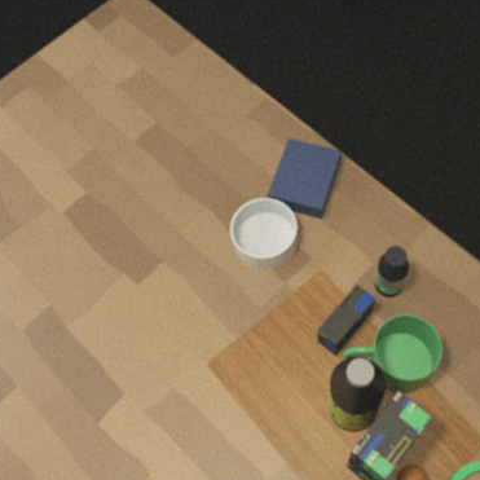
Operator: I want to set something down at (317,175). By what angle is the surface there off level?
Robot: 0 degrees
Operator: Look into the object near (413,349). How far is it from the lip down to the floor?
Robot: 8 centimetres
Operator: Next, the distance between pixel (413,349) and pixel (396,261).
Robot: 14 centimetres
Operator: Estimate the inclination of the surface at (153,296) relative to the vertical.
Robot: 90 degrees
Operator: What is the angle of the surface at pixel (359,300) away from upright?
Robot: 90 degrees
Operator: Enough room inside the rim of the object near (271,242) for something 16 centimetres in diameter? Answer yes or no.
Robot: No
